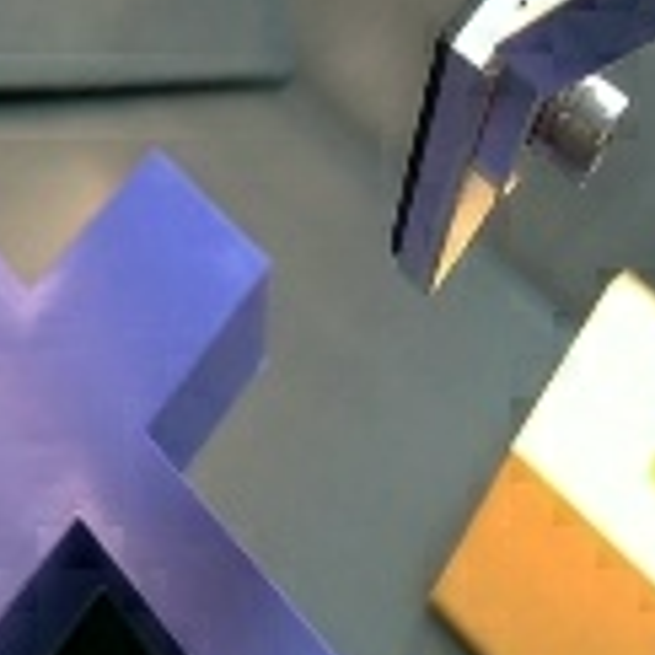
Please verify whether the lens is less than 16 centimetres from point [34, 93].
No
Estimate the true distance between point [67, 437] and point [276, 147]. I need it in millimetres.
387 millimetres
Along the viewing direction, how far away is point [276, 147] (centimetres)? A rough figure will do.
51 centimetres
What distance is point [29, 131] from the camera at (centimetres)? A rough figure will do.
36 centimetres
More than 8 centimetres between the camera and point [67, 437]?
Yes
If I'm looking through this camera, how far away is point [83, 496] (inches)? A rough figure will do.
5 inches
